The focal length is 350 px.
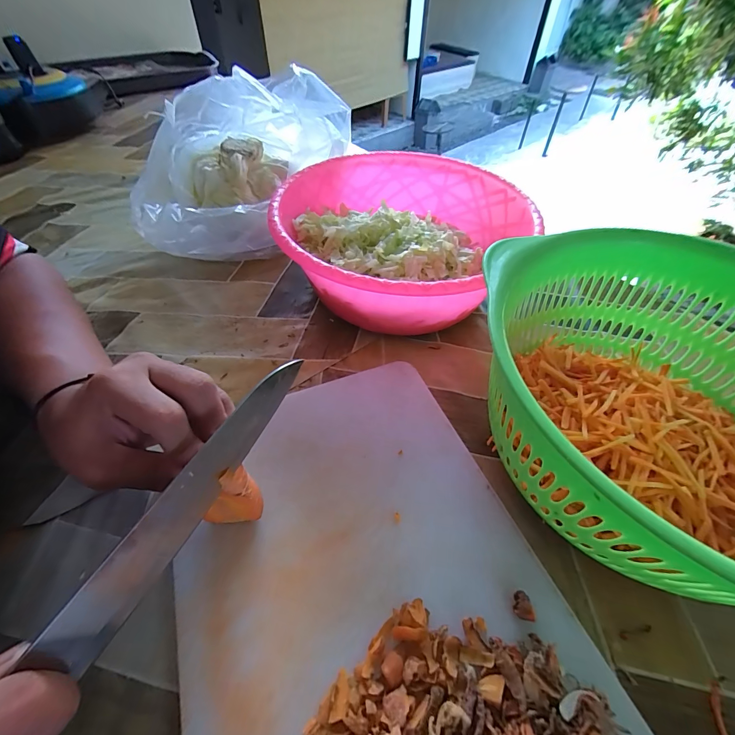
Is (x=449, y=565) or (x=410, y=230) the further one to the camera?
(x=410, y=230)

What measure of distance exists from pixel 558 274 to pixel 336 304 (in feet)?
0.58

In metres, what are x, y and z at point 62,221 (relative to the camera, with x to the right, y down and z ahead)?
(-0.386, -0.185, 0.439)

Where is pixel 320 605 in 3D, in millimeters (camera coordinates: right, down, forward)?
(-26, 133, 194)

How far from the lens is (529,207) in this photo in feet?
1.05

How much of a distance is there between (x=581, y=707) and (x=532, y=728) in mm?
28

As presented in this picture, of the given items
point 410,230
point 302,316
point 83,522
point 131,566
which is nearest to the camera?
point 83,522

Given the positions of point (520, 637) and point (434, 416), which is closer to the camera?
point (520, 637)

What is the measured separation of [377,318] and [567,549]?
8.28 inches

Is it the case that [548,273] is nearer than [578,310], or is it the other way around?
[548,273]

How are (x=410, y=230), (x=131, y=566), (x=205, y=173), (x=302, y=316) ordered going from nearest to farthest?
(x=131, y=566)
(x=410, y=230)
(x=302, y=316)
(x=205, y=173)

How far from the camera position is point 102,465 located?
0.17 metres

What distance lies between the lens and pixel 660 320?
10.18 inches

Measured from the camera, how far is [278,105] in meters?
0.38

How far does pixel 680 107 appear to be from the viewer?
140.2cm

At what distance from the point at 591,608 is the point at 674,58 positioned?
1.72 m

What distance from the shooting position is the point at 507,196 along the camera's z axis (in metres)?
0.35

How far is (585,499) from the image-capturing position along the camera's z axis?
0.14 meters

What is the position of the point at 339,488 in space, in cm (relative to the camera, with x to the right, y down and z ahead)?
(-1.9, 8.2, 23.5)

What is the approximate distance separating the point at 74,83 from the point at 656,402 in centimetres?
95.5

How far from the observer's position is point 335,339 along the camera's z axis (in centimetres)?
32.8

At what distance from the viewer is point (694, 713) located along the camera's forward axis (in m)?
0.17

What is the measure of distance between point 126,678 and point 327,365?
22.6 cm
